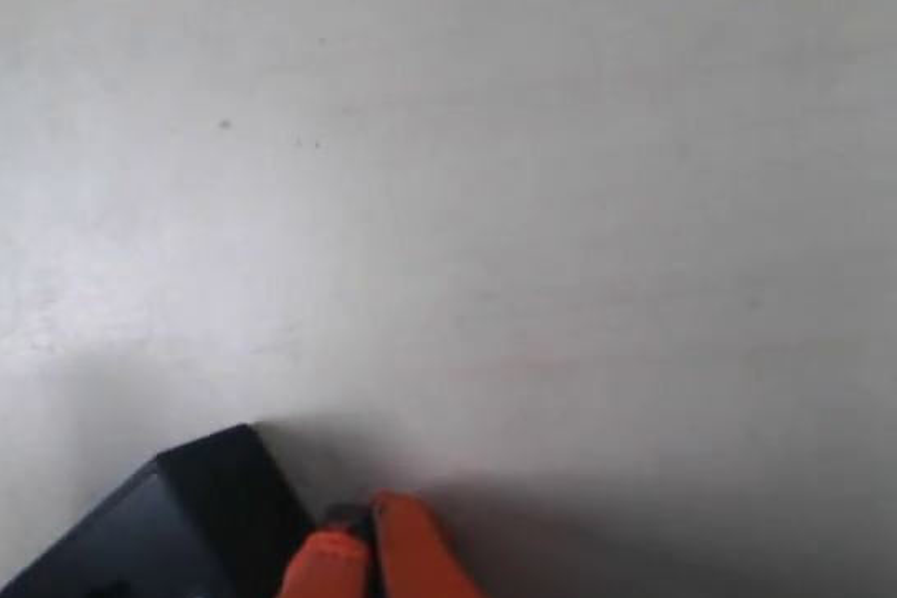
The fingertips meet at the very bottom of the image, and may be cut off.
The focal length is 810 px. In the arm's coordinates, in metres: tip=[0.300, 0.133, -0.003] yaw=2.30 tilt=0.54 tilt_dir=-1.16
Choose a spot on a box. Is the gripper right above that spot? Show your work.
Box: pixel (147, 582)
Where the gripper would land: (423, 536)
Error right in the image ≈ -0.029 m
Error up in the image ≈ -0.001 m
Image right, in the arm's axes = (cos(yaw), sin(yaw)) = (cos(2.30), sin(2.30)) = (-0.666, 0.746)
Image up, in the arm's axes = (-sin(yaw), cos(yaw)) = (-0.746, -0.666)
Move = error right × image right + error up × image up = -0.029 × (-0.666, 0.746) + (-0.001) × (-0.746, -0.666) = (0.020, -0.021) m
Goal = tip + move = (0.300, 0.133) + (0.020, -0.021) = (0.320, 0.112) m
Length of the move = √(0.020² + (-0.021)²) = 0.029 m
Lined up (within 0.02 m)? 0.029 ≥ 0.02, so no
